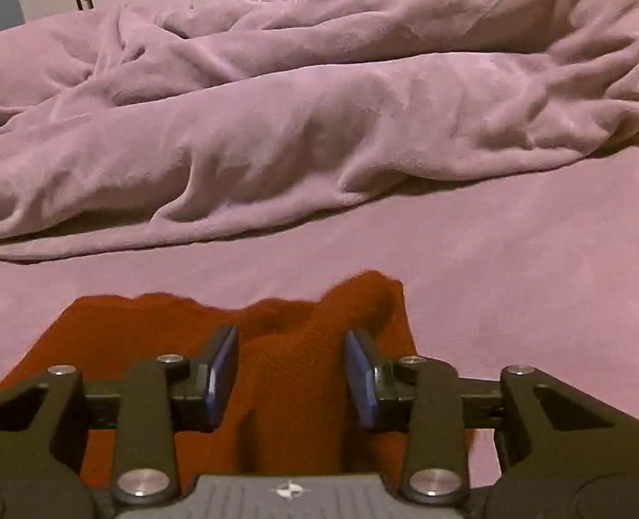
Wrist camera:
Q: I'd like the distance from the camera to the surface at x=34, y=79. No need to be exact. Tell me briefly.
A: It's about 0.74m away.
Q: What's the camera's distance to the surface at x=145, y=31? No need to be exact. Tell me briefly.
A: Maybe 0.77m.
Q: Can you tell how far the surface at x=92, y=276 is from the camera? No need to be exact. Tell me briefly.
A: 0.43m.
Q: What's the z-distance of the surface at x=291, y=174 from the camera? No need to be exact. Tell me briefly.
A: Around 0.44m.
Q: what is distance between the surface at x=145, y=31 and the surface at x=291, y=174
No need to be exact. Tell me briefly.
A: Close to 0.55m.
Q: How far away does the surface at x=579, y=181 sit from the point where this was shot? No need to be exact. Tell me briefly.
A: 0.38m.
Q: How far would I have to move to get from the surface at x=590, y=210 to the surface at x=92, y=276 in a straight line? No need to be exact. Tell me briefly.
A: It comes to 0.43m.
